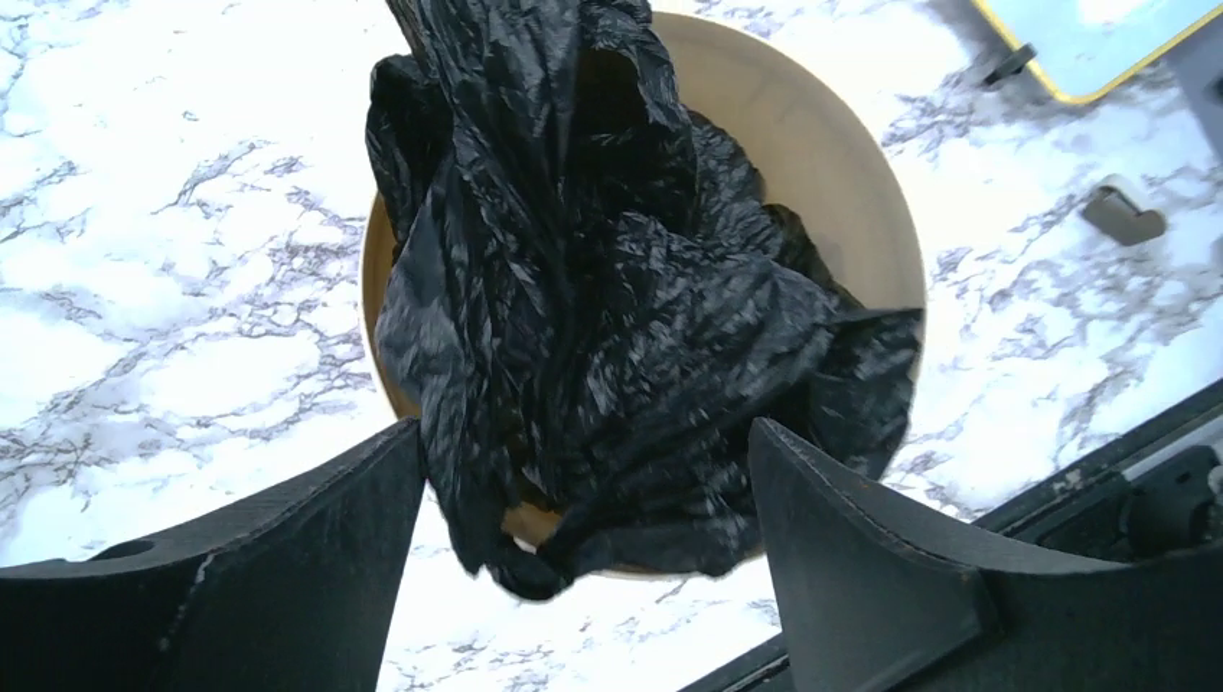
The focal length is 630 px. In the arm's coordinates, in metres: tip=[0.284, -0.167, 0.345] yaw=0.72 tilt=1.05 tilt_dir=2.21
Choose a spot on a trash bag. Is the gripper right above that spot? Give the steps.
Trash bag: pixel (617, 313)
Where the gripper would land: (569, 440)
Error right in the image ≈ 0.014 m
Error up in the image ≈ 0.039 m
Image right, in the arm's axes = (cos(yaw), sin(yaw)) = (cos(0.72), sin(0.72)) = (0.752, 0.659)
Image up, in the arm's axes = (-sin(yaw), cos(yaw)) = (-0.659, 0.752)
Move = error right × image right + error up × image up = 0.014 × (0.752, 0.659) + 0.039 × (-0.659, 0.752) = (-0.015, 0.039) m
New position = tip + move = (0.284, -0.167) + (-0.015, 0.039) = (0.269, -0.128) m
Length of the move = √((-0.015)² + 0.039²) = 0.042 m
Lined up (within 0.02 m)? 0.042 ≥ 0.02, so no
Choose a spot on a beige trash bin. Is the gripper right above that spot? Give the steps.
Beige trash bin: pixel (804, 137)
Where the gripper would land: (569, 440)
Error right in the image ≈ 0.114 m
Error up in the image ≈ 0.145 m
Image right, in the arm's axes = (cos(yaw), sin(yaw)) = (cos(0.72), sin(0.72)) = (0.752, 0.659)
Image up, in the arm's axes = (-sin(yaw), cos(yaw)) = (-0.659, 0.752)
Move = error right × image right + error up × image up = 0.114 × (0.752, 0.659) + 0.145 × (-0.659, 0.752) = (-0.010, 0.184) m
New position = tip + move = (0.284, -0.167) + (-0.010, 0.184) = (0.274, 0.017) m
Length of the move = √((-0.010)² + 0.184²) = 0.184 m
Lined up (within 0.02 m)? 0.184 ≥ 0.02, so no
